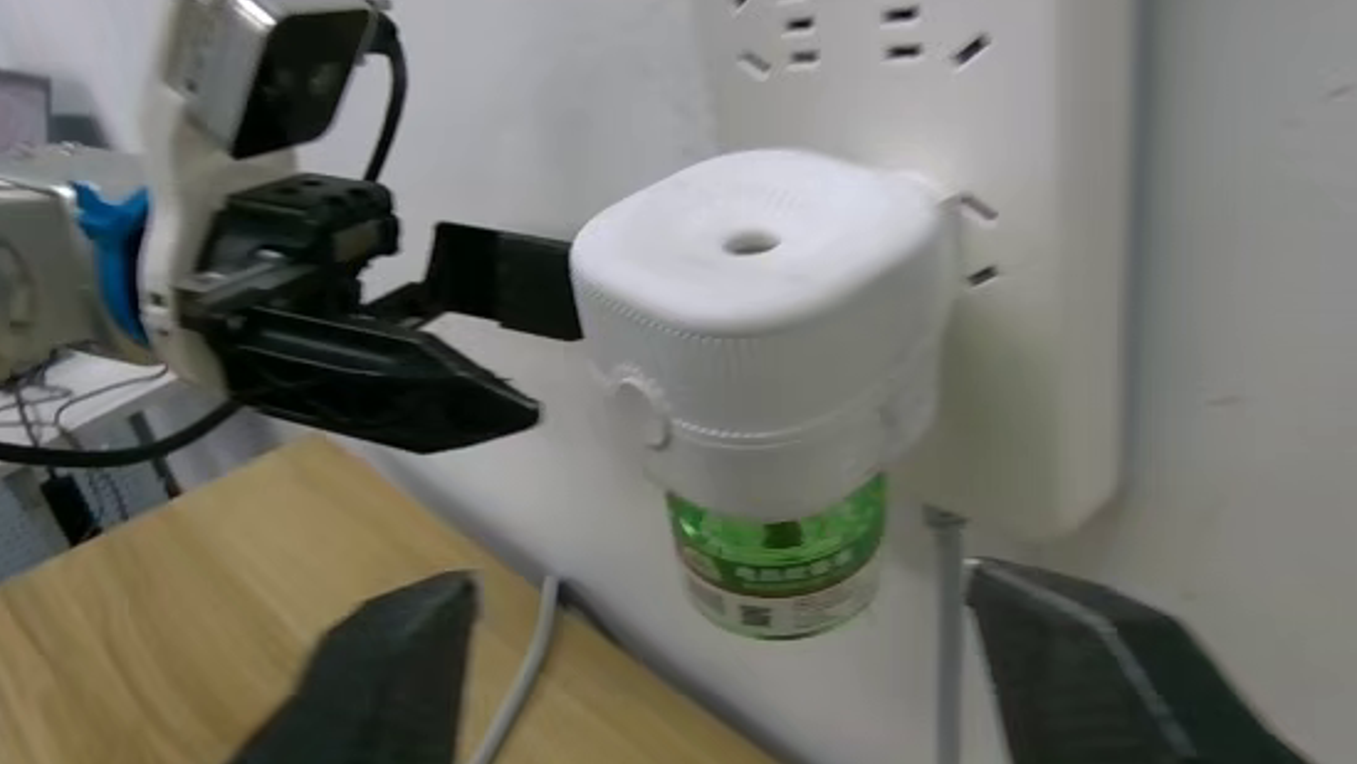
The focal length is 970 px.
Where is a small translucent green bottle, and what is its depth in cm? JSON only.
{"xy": [772, 582], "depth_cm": 18.6}
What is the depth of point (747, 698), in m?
0.41
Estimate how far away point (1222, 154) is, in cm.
17.8
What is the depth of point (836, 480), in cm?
17.1
